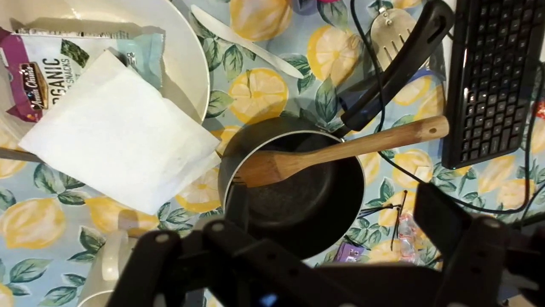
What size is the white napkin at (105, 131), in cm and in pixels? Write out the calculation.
Physical size ~ 17.3 cm
Edges: (62, 96), (179, 192)
Size in pixels = sqrt((179 - 62)**2 + (192 - 96)**2) = 151 px
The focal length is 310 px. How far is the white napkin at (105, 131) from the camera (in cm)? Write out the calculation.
Distance from the camera = focal length * physical size / size in pixels = 310 * 17.3 / 151 = 35.5 cm
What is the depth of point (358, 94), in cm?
41.2
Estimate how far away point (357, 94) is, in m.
0.412
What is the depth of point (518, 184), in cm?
60.4
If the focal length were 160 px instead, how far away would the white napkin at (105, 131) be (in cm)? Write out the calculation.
Distance from the camera = focal length * physical size / size in pixels = 160 * 17.3 / 151 = 18.3 cm
